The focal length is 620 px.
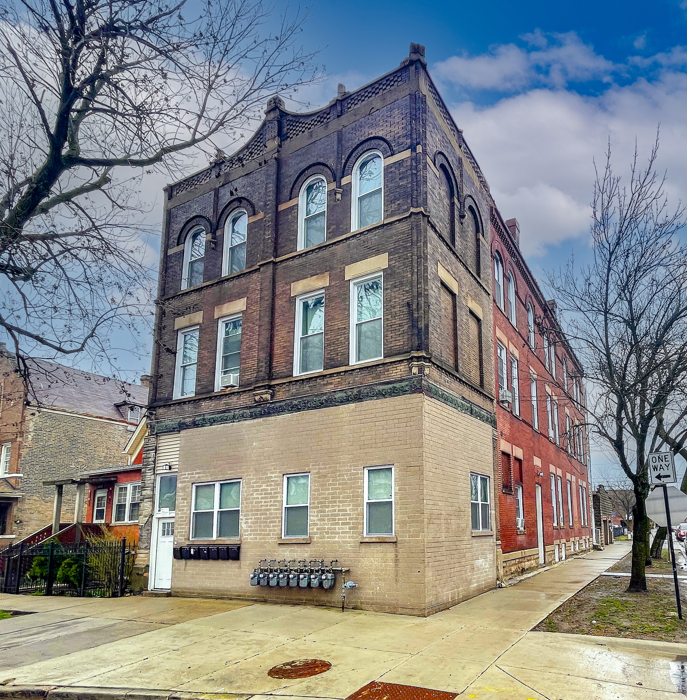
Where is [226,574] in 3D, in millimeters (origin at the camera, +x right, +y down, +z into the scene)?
(-2835, 5429, 15057)

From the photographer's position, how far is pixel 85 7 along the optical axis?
27.4 ft

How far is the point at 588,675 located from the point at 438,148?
1212 cm

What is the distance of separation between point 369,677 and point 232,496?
8640mm

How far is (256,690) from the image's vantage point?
7271 mm

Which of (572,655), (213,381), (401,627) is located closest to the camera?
(572,655)

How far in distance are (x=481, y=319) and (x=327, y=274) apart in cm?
499

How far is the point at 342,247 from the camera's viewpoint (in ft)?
49.9

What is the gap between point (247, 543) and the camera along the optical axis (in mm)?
14838

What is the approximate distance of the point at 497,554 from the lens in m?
16.7

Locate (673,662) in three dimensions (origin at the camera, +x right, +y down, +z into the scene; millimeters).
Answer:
(4240, 4021, 8035)

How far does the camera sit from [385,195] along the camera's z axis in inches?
578

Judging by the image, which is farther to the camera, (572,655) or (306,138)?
(306,138)

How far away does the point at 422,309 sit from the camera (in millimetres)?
13459

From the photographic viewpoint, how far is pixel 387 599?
1217cm

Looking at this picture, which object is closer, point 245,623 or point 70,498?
point 245,623

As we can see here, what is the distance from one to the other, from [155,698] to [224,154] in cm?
767

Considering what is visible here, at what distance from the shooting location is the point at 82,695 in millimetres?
7413

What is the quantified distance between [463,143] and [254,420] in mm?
10019

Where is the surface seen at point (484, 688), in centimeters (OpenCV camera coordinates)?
(160, 385, 709)

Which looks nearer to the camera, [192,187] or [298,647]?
[298,647]

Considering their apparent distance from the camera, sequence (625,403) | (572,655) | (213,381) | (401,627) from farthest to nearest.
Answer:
(213,381) → (625,403) → (401,627) → (572,655)

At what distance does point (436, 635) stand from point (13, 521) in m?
29.8
